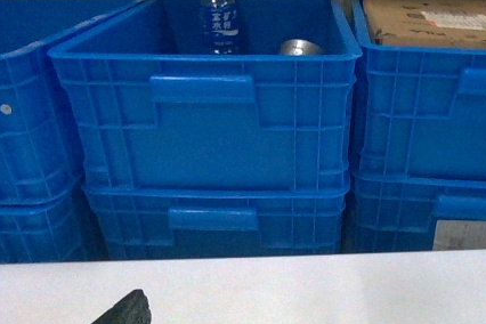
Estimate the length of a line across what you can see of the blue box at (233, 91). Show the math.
Actual size ≈ 28.8 cm
Endpoints: (66, 91), (350, 91)
Apparent size = 350 - 66 = 284 px
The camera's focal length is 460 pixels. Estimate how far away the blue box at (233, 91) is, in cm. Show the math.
Distance = focal length × actual size / apparent size = 460 × 28.8 / 284 = 46.6 cm
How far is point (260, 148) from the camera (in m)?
0.505
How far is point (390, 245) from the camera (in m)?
0.616
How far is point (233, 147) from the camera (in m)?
0.505
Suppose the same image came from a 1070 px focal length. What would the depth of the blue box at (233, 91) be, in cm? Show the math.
Distance = focal length × actual size / apparent size = 1070 × 28.8 / 284 = 108.5 cm
